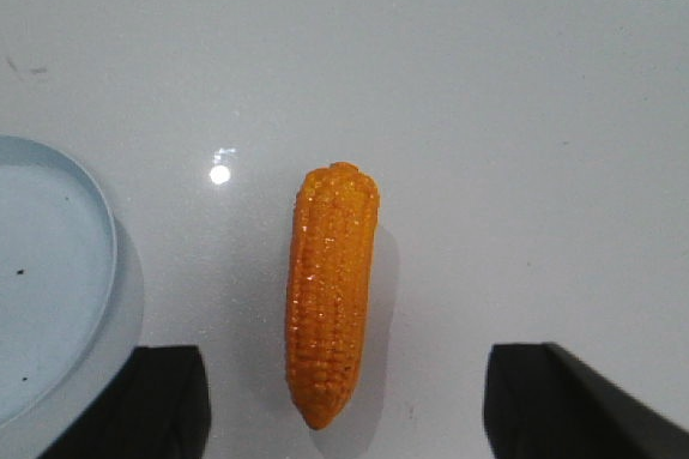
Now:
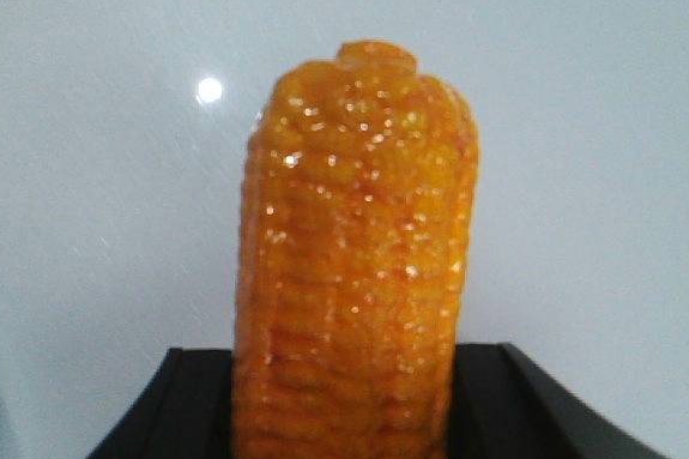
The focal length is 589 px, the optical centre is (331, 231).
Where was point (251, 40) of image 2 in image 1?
[248, 49]
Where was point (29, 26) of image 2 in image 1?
[127, 52]
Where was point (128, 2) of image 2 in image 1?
[181, 36]
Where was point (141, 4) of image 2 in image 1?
[188, 36]
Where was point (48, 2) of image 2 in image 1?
[137, 39]
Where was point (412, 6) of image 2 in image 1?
[336, 26]
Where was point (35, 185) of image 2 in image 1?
[136, 129]
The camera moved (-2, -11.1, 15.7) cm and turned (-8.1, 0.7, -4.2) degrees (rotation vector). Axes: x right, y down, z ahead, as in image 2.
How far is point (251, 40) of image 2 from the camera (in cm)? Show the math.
Same point in image 1: (248, 49)
Lens distortion: small
With the camera's turn undone = (248, 49) rotated by (8.1, -0.7, 4.2) degrees = (253, -54)
Disparity in y = -54 - 40 = -94 px
Pixels from centre = -54 - 231 = -285 px
Depth = (focal length * move down - pixels from centre * move ahead) / disparity = (589 * (-11.1) - (-285) * 15.7) / (-94) = (-6537.9 - (-4474.5)) / (-94) = -2063.4 / (-94) = 22.0 cm
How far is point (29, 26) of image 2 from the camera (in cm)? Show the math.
Same point in image 1: (127, 52)
Lens distortion: small
With the camera's turn undone = (127, 52) rotated by (8.1, -0.7, 4.2) degrees = (125, -61)
Disparity in x = 125 - 29 = 96 px
Pixels from centre = 125 - 331 = -206 px
Depth = (focal length * move right - pixels from centre * move ahead) / disparity = (589 * (-2) - (-206) * 15.7) / 96 = (-1178 - (-3234.2)) / 96 = 2056.2 / 96 = 21.4 cm
